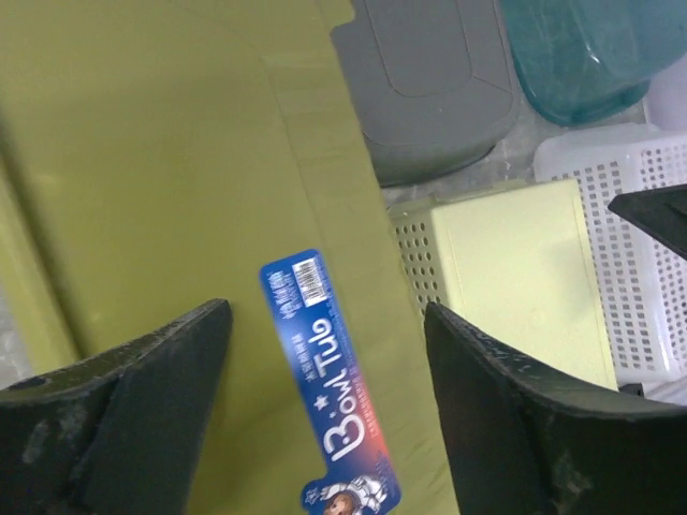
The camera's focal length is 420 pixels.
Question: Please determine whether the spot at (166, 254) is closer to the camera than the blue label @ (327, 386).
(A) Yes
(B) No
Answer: A

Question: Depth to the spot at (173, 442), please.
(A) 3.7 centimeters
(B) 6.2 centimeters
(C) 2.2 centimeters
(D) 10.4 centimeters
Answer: D

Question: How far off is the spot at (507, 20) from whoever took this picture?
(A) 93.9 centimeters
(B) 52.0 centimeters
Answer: B

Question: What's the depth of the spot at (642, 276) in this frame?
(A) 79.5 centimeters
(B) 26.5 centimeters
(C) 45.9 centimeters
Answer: C

